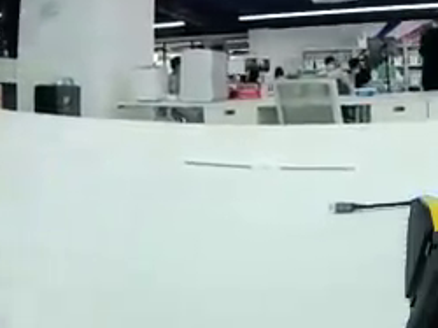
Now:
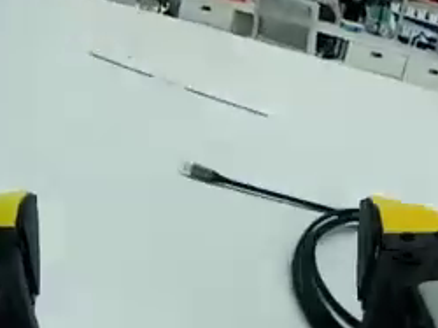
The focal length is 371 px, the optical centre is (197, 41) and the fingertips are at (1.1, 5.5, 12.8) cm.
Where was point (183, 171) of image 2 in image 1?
[330, 209]
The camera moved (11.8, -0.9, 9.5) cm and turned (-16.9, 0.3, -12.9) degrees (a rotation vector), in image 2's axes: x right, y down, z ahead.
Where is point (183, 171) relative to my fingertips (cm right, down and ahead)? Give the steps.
Same point in image 1: (330, 209)
Lens distortion: too large to triangulate
Depth by eye ≈ 29.5 cm
Right of the camera ≈ -1.2 cm
Down from the camera ≈ 10.8 cm
From the fingertips = (right, down, depth) - fingertips = (-1.2, 10.8, 29.5) - (1.1, 5.5, 12.8) = (-2.3, 5.3, 16.7) cm
Between the fingers? no
